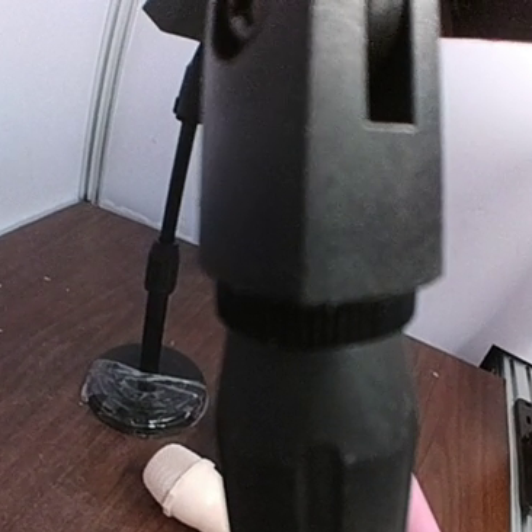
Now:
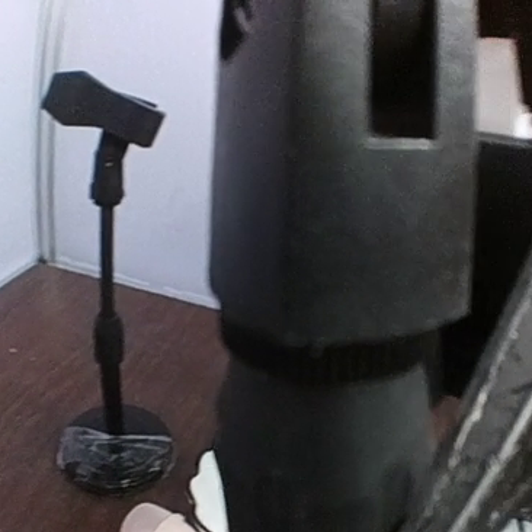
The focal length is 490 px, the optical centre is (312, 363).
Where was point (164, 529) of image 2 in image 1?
[191, 476]
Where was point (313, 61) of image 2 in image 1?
moved
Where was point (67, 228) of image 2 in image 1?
[116, 172]
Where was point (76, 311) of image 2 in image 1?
[117, 251]
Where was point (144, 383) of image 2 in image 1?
[181, 329]
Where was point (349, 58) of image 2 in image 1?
moved
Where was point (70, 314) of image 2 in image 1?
[110, 253]
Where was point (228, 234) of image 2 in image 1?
on the gripper
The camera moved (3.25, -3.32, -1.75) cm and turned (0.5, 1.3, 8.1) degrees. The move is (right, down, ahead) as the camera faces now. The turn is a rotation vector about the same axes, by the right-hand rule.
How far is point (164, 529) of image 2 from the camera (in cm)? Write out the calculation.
Same point in image 1: (191, 476)
Lens distortion: too large to triangulate
Depth ~ 33.3 cm
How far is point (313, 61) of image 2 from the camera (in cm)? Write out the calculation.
Same point in image 1: it moved, so can't triangulate
Depth ~ 3.5 cm
